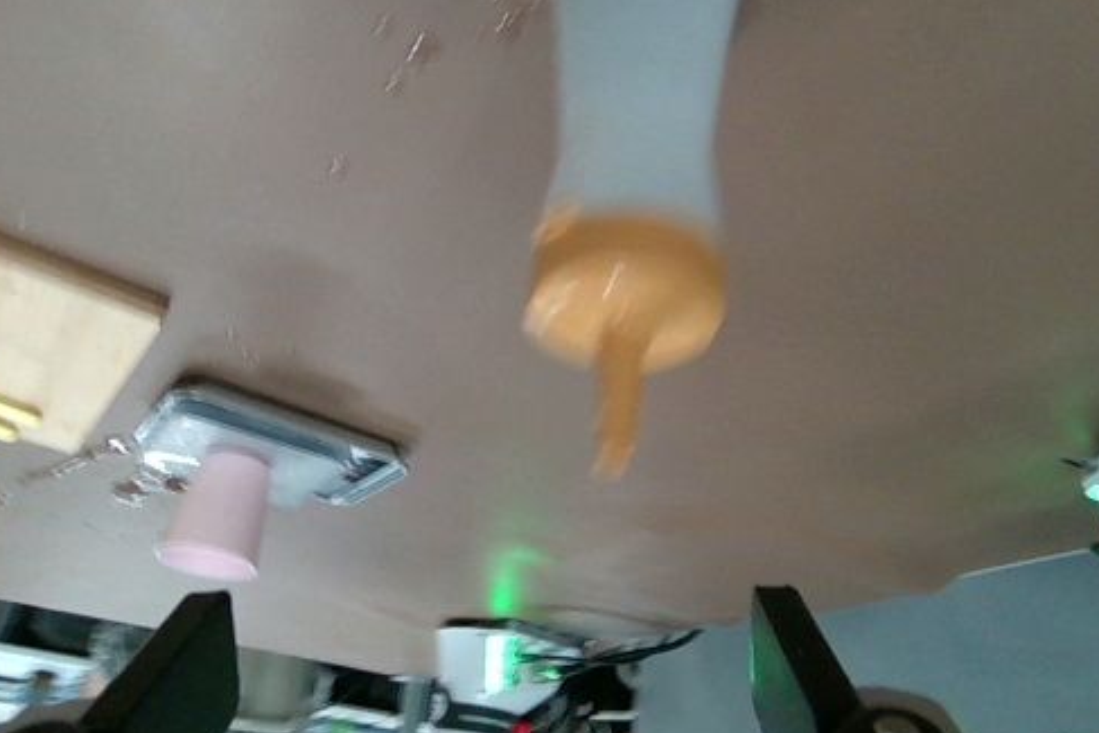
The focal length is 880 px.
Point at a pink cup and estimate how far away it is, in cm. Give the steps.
Pixel: (215, 535)
Opposite edges: (204, 575), (223, 450)
Apparent size = √((223 - 204)² + (575 - 450)²) = 126 px
Physical size ≈ 9.5 cm
Distance = focal length · physical size / apparent size = 880 · 9.5 / 126 = 66.3 cm
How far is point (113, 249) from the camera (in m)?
0.537
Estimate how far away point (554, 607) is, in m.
1.221
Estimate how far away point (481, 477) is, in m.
0.809
